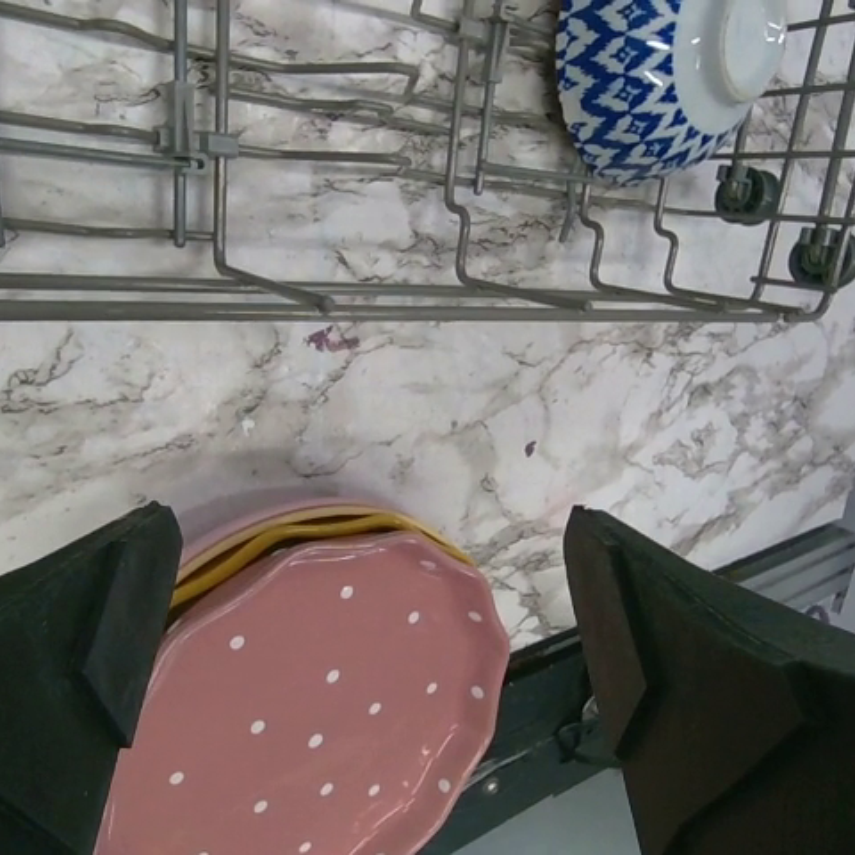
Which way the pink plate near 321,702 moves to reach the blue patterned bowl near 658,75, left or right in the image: right.
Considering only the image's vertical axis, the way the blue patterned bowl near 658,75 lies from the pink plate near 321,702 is up.
